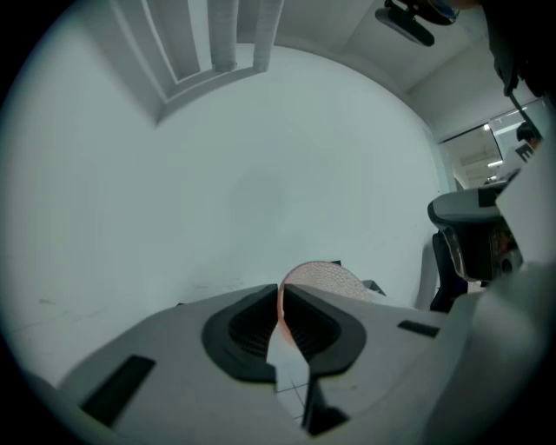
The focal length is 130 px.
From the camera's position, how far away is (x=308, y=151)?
0.50 meters

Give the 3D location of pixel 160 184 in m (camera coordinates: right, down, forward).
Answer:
(-0.416, -0.130, 0.352)

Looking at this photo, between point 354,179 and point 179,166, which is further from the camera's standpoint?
point 354,179

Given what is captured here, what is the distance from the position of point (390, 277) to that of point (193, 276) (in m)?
0.94

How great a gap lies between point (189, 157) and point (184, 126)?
0.16 meters

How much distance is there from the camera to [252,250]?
1.396ft

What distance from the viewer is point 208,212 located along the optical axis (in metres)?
0.40

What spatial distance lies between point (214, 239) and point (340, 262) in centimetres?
49.4

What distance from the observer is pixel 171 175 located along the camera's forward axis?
36.5cm

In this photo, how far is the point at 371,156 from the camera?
23.30 inches

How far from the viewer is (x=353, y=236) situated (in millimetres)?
532

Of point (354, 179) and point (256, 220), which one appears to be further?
point (354, 179)

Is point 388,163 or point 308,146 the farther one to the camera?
point 388,163

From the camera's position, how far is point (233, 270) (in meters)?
0.40

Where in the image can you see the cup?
[327, 276]

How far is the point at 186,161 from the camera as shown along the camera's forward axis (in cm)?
38.0

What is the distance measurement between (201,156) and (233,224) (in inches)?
10.75

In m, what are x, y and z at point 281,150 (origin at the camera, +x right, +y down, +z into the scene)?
(0.004, -0.276, 0.470)
